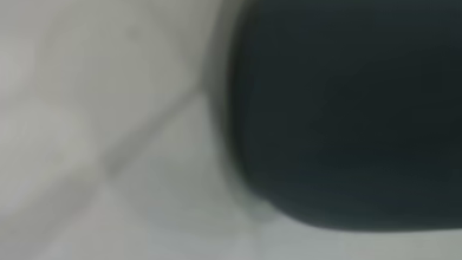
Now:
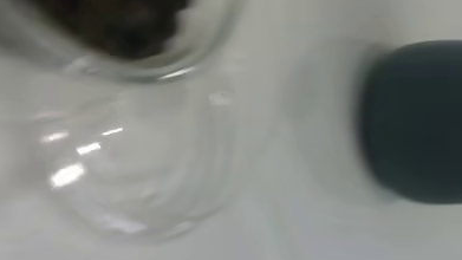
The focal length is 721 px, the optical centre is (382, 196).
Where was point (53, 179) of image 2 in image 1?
out of view
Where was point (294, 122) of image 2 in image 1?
[100, 88]
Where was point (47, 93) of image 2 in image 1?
out of view
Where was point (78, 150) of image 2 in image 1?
out of view
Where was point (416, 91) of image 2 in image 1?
[333, 40]
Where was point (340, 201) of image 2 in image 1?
[195, 224]
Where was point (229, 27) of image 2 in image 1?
out of view
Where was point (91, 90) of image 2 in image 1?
out of view
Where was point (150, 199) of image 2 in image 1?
out of view
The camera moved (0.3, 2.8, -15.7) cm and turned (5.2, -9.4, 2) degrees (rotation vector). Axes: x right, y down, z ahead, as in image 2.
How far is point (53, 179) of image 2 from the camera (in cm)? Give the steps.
Match in image 1: out of view, so can't triangulate
Depth by eye ~ 23.3 cm
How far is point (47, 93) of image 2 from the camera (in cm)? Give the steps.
Match in image 1: out of view, so can't triangulate
Depth by eye ~ 23.1 cm
